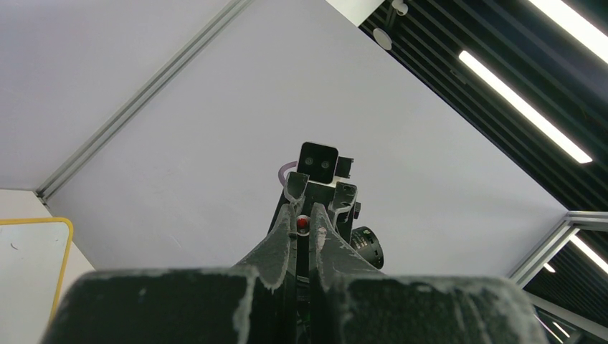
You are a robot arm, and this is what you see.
i need the depth for the surface at 581,326
Measure in inches. Round it.
153 inches
Can you tell how far the surface at 127,211 is from the camera (inches)? Round it.
33 inches
camera to the surface at 561,313 distance pls
Measure in inches. Round it.
162 inches
Tell me how far it is between the surface at 561,313 and the surface at 447,163. Measure in inches. Round it.
192 inches
